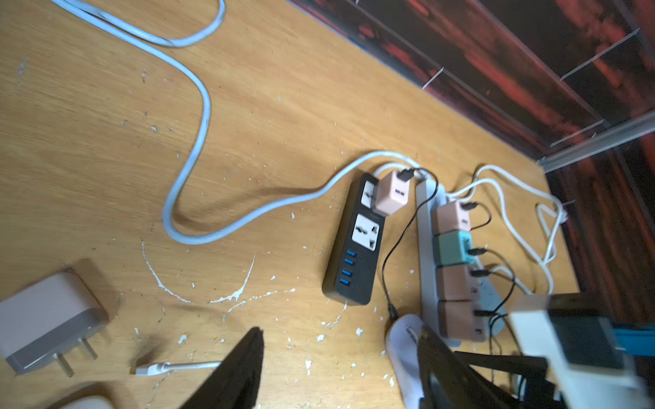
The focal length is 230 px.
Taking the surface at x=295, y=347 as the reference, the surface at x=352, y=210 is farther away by 48 mm.
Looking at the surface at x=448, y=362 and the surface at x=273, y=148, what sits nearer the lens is the surface at x=448, y=362.
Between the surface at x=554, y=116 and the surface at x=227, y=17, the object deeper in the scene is the surface at x=554, y=116.
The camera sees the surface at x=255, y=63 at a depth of 323 mm.
